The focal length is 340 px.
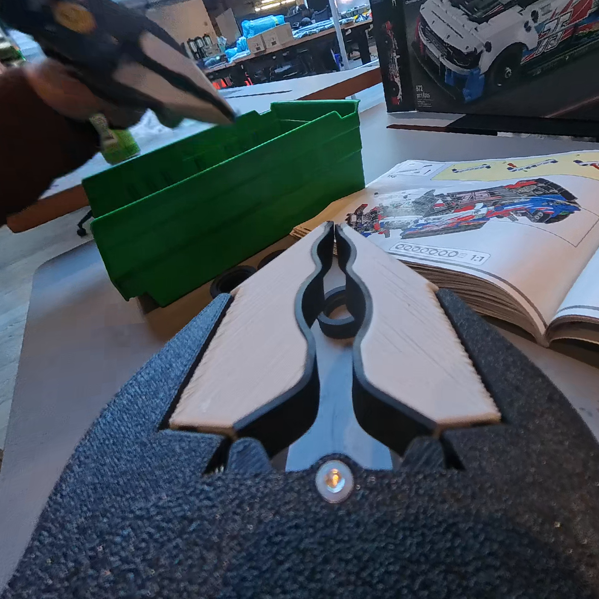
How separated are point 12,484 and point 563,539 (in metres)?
0.30

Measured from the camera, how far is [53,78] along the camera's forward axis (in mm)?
319

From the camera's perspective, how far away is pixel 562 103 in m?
0.37

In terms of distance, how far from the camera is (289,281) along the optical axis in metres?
0.10

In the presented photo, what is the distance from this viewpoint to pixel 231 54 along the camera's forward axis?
3587 mm

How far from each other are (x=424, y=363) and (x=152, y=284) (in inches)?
11.89

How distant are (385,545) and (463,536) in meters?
0.01

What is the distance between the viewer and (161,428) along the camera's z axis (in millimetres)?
69

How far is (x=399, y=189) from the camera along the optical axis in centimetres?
35.1

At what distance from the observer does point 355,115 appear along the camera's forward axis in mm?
343

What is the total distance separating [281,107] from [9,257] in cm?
365.1

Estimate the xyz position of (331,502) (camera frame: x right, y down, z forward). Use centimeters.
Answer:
(0.5, 2.9, 5.4)

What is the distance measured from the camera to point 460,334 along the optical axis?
3.18 inches

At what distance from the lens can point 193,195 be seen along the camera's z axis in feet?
1.00

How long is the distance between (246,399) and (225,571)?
0.03 m

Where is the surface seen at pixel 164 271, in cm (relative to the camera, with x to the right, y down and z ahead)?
(-12.1, -2.9, 32.9)

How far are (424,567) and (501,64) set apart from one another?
0.58 m

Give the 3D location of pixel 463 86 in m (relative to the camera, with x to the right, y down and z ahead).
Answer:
(0.258, -0.337, 0.478)
